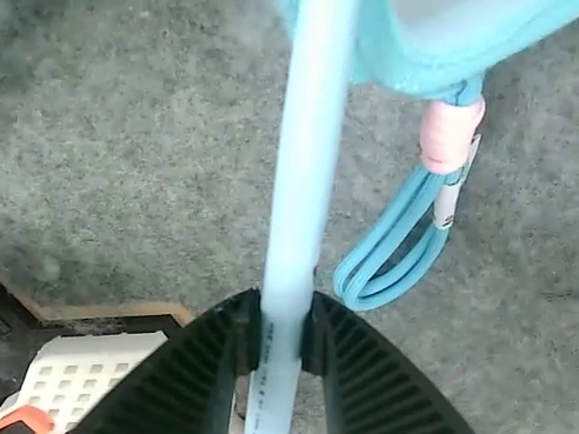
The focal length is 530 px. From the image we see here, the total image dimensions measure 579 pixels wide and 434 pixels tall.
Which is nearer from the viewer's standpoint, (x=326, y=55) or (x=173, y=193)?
(x=326, y=55)

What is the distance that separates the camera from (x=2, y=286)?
23.5 centimetres

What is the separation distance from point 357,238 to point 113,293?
0.109 meters

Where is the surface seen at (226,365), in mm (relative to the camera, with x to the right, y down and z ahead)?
(-13, 30, 106)

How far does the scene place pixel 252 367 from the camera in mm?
121

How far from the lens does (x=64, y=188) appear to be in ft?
0.715

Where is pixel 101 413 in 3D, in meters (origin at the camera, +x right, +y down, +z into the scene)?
(-0.031, 0.032, 0.088)

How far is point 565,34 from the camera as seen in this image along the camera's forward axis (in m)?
0.189

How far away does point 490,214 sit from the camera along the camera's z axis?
216 millimetres

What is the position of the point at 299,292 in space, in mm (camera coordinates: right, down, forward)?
(2, 17, 118)

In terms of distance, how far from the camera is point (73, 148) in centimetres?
21.1

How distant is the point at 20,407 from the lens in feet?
0.779

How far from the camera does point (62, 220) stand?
0.223 metres

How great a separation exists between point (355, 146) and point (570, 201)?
3.61 inches

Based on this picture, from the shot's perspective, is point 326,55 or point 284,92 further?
point 284,92

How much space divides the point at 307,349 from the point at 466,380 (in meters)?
0.157

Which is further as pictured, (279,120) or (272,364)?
(279,120)

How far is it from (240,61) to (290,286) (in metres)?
0.108

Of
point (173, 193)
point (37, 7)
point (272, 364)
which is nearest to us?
point (272, 364)

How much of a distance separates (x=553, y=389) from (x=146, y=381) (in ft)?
0.735

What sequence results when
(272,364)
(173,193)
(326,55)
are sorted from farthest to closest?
(173,193) → (272,364) → (326,55)

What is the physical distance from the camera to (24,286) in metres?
0.236
